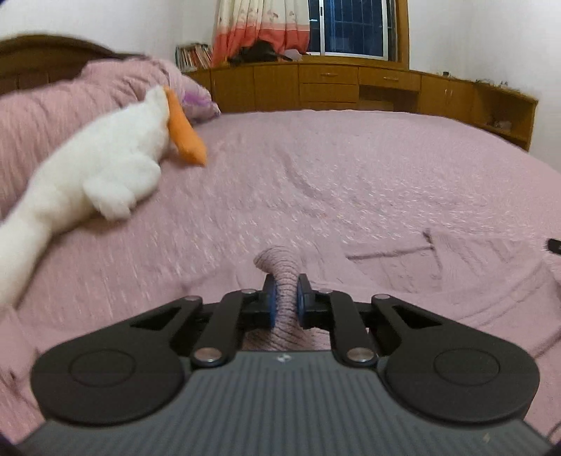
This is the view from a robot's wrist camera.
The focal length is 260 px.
Query: Based on this photo, what's the distance between the spot at pixel [311, 134] and the pink knitted sweater at [473, 266]? I need it in metres. Just the number.
Result: 0.698
Query: Let me know whether the pink flowered bedspread at [351, 168] is farther from the camera than 0.26m.
Result: Yes
Query: So which is further, the pink knitted sweater at [473, 266] or the long white plush goose at [105, 168]?
Result: long white plush goose
Query: If you stretched a string from the long white plush goose at [105, 168] straight to the pink flowered bedspread at [351, 168], how long would it be? I need it in metres. Just the number.
Result: 0.520
Query: please estimate depth for the spot at pixel [247, 374]
I need it in metres. Just the number.
Result: 0.054
Query: Tell me how far into the scene the spot at pixel [215, 80] sits, measured from the camera. I need it in metres. Just the number.
Result: 2.026
Query: camera to the spot at pixel [311, 134] distance pls
I need it in metres. Just the number.
Result: 0.857
